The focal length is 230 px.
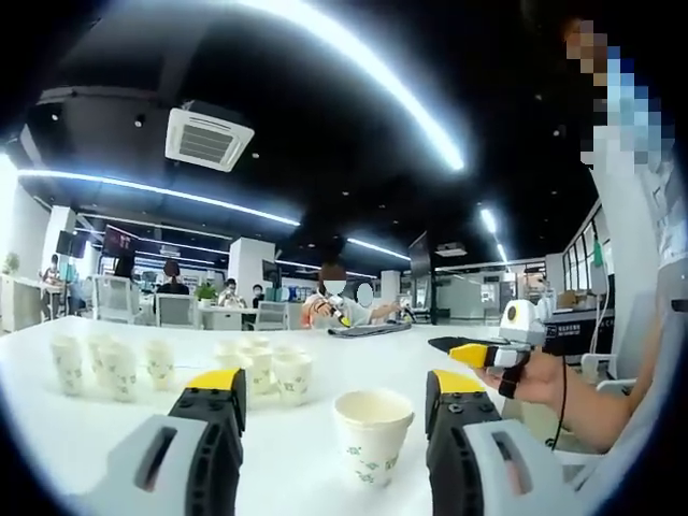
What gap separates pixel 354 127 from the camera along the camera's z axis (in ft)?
6.710

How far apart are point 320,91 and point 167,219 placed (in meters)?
4.804

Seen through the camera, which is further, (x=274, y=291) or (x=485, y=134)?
(x=274, y=291)

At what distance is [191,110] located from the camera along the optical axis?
1.386 meters

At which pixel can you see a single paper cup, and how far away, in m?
[372,434], 0.139 m

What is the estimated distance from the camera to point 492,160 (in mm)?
2218

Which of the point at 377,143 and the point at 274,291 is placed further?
the point at 274,291

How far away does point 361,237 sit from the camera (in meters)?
5.316

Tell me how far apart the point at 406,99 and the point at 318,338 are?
1.906 meters

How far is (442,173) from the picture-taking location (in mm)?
2708

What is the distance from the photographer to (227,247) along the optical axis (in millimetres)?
5858

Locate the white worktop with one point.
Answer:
[65, 430]

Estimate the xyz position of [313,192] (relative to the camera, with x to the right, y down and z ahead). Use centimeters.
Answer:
(-44.8, -121.1, 340.6)

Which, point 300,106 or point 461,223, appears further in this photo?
point 461,223

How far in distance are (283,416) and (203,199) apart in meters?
4.027

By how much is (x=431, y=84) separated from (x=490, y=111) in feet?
2.333

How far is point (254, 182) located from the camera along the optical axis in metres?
3.033

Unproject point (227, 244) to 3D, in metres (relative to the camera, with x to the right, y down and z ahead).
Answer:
(-3.252, -0.726, 5.848)

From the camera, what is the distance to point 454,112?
1.646 meters
